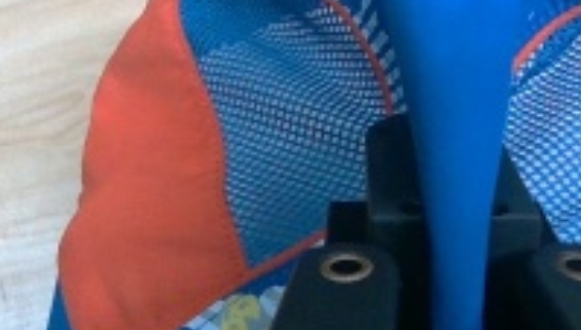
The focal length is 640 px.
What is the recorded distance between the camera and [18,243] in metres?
0.242

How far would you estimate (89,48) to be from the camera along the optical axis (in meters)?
0.287

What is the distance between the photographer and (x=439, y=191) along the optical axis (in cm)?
8.5

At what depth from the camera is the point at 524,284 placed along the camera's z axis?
2.83 inches

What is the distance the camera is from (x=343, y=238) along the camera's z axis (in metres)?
0.093

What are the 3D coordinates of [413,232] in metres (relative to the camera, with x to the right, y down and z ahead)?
(0.017, 0.009, 0.084)

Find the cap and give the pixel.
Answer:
(451, 89)

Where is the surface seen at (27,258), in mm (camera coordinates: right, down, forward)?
(-92, 33, 239)

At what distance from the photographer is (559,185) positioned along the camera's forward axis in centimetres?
11.3

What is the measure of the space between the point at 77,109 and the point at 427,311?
8.58 inches

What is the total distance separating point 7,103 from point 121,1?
0.068 metres

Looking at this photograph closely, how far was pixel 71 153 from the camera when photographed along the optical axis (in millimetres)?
261

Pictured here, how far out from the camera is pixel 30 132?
26.5 centimetres
